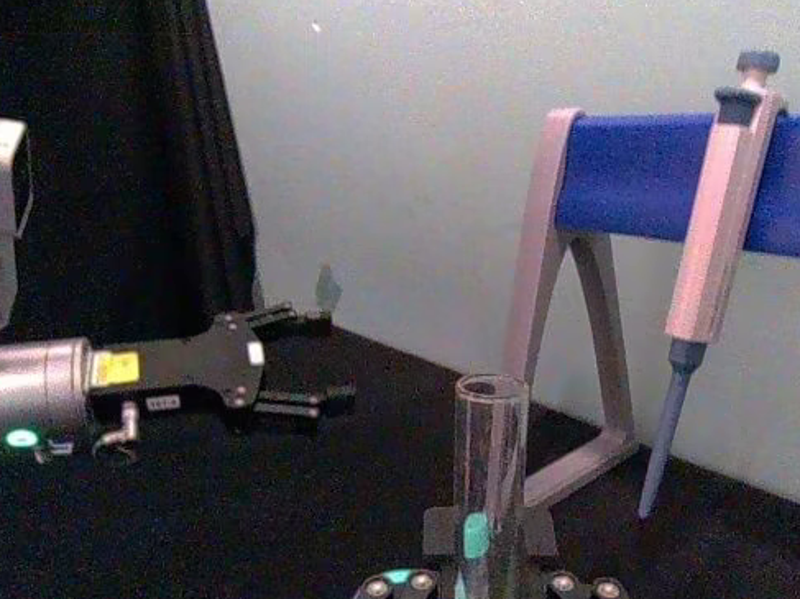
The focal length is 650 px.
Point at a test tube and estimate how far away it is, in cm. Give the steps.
Position in the image: (488, 399)
Opposite edges: (456, 515), (521, 516)
Span in pixels = sqrt((521 - 456)**2 + (516 - 515)**2) = 65 px
True span ~ 1.4 cm
Depth = focal length * true span / span in pixels = 650 * 1.4 / 65 = 14.0 cm
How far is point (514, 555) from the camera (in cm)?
14.2
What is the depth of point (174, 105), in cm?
93.2
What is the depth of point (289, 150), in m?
0.874
